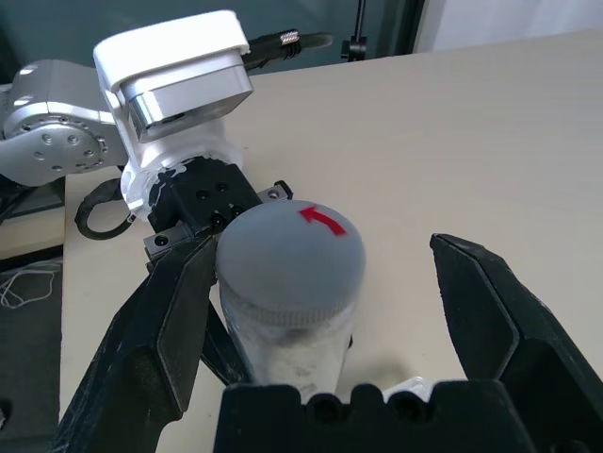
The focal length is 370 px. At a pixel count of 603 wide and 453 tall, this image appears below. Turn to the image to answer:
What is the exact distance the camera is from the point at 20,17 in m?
1.062

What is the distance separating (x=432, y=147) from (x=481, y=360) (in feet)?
1.711

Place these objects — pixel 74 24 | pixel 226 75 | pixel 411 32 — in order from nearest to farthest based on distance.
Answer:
pixel 226 75 < pixel 74 24 < pixel 411 32

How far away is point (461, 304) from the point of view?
102 millimetres

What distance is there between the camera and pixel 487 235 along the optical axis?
430mm

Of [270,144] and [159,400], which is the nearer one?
[159,400]

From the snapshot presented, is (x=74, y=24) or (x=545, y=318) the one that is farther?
(x=74, y=24)

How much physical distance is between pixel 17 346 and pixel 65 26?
1.001 meters

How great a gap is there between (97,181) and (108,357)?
1.545 ft

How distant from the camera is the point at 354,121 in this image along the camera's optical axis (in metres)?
0.615

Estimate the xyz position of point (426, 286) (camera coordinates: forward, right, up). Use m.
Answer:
(0.377, 0.134, -0.062)

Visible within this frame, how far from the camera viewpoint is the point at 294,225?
0.438ft

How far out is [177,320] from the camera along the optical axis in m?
0.089

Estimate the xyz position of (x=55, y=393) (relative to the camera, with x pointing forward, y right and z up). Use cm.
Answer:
(105.3, -68.7, -48.0)

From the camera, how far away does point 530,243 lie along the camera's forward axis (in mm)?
423

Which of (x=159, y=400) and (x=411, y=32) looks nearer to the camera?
(x=159, y=400)

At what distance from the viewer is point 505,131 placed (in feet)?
1.964

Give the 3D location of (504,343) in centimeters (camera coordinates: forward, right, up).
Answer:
(7.9, 4.5, -2.6)

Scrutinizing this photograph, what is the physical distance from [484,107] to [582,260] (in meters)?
0.361

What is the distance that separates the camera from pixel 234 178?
195mm

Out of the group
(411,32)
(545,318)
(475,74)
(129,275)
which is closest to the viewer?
(545,318)

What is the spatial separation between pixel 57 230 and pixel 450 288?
1670 millimetres

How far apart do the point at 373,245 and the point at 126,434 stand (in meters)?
0.365
